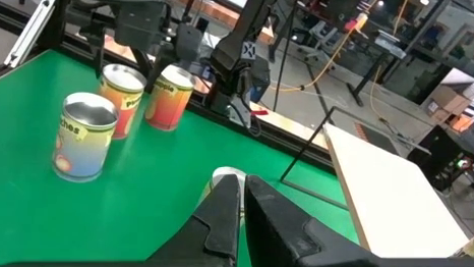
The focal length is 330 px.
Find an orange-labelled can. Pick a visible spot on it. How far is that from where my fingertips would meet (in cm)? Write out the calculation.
Where the fingertips would meet: at (245, 196), depth ≈ 10.9 cm
Orange-labelled can: at (174, 83), depth ≈ 57.9 cm
Ahead = object depth − fingertip depth = 57.9 − 10.9 = 47.0 cm
Right of the fingertips ≈ -7.9 cm
Down from the fingertips ≈ -11.8 cm
Total distance = √(ahead² + right² + down²) = √(47.0² + (-7.9)² + (-11.8)²) = 49.1 cm
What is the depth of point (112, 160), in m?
0.505
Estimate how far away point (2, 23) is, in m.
0.695
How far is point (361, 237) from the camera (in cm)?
36.8
